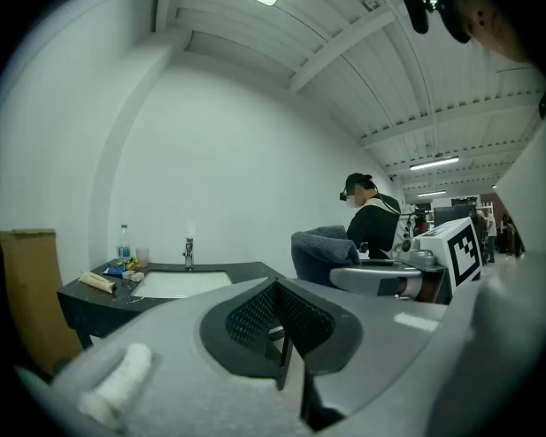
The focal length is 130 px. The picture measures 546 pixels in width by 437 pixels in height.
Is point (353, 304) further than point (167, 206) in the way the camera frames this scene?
No

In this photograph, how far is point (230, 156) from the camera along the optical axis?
894mm

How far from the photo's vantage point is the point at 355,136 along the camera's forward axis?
201.7cm

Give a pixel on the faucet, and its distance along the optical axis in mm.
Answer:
(188, 252), 674 mm

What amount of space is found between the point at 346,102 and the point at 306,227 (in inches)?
76.00

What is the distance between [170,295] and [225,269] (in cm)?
37.0

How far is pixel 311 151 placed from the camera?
1.331 m

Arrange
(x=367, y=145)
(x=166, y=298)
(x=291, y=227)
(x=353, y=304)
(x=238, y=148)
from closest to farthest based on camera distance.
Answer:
(x=353, y=304)
(x=166, y=298)
(x=238, y=148)
(x=291, y=227)
(x=367, y=145)

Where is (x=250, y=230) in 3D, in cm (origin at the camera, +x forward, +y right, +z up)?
(95.1, -15.9, -8.7)

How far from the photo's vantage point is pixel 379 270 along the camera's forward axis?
0.116 m

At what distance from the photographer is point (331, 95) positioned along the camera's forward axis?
1.360 meters

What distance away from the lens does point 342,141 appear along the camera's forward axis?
68.10 inches

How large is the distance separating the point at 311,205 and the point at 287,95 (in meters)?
1.343

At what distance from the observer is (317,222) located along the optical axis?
1.304m

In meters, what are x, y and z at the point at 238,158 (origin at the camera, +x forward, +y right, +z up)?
(0.925, -0.257, 0.445)

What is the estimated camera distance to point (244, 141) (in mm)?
951

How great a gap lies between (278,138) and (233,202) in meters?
0.739
